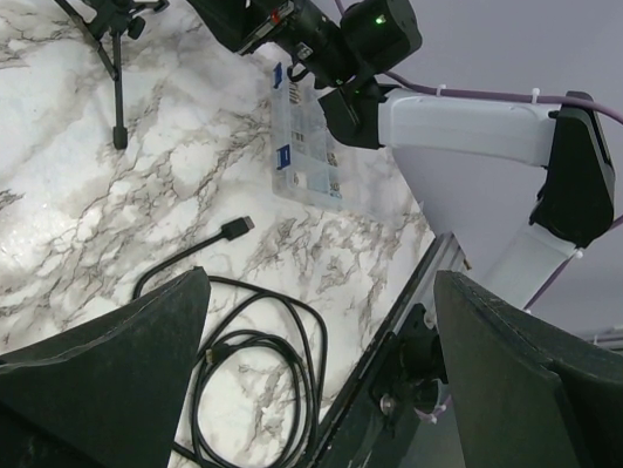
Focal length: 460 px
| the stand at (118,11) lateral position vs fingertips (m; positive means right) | -0.193 |
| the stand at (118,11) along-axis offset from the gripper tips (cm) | 32.3 |
